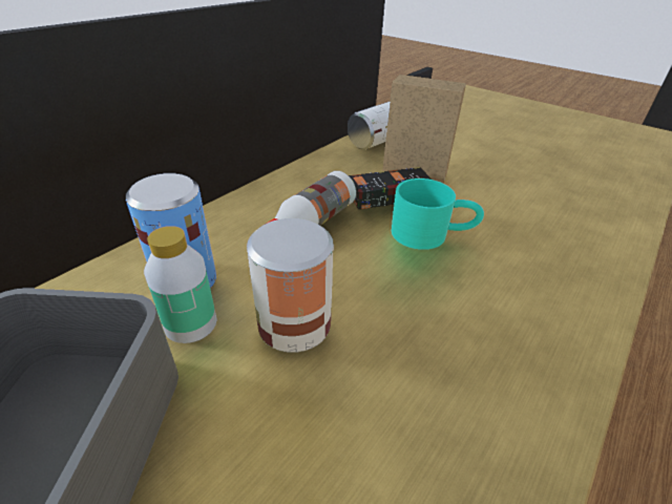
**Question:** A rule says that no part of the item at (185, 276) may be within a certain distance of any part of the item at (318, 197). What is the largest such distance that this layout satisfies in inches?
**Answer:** 4

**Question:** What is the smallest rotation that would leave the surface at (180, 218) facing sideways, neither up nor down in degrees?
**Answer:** 0

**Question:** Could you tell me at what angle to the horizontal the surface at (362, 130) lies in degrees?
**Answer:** 90

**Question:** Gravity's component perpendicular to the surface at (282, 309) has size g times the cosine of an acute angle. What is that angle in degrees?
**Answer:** 90

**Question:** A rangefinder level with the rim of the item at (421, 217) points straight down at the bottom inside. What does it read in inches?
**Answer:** 2

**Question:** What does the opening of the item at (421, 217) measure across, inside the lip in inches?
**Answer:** 3

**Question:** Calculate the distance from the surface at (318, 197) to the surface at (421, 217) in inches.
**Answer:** 5

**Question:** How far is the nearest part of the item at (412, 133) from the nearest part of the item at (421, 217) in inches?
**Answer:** 4

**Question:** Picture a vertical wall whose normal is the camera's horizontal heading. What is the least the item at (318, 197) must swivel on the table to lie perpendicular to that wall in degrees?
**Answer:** 35

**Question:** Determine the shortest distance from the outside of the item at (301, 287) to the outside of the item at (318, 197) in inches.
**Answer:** 3

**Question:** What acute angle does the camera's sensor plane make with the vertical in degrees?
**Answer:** 38

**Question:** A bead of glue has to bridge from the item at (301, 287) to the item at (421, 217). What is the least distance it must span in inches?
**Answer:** 6

